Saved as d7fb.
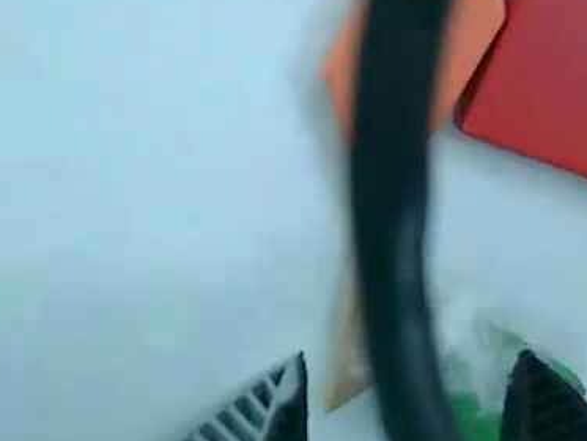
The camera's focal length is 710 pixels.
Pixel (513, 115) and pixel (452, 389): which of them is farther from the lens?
Pixel (452, 389)
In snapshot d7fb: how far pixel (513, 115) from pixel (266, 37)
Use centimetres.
5.1 cm
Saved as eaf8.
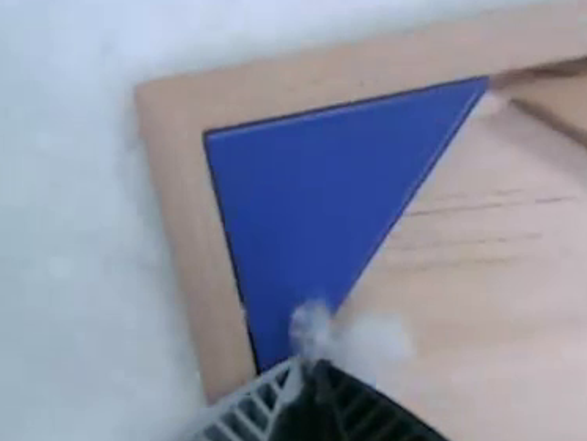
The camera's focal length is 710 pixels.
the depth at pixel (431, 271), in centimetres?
12.8 cm
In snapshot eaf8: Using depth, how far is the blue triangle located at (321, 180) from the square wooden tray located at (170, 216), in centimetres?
2.7 cm
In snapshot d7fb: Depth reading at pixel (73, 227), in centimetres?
15.7 cm
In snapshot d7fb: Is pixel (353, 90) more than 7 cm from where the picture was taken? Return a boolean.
True
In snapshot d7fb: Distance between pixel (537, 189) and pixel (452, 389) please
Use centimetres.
5.3 cm
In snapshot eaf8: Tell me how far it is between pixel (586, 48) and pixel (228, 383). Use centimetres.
8.4 cm
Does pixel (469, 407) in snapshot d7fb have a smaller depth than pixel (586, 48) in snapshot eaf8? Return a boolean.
False
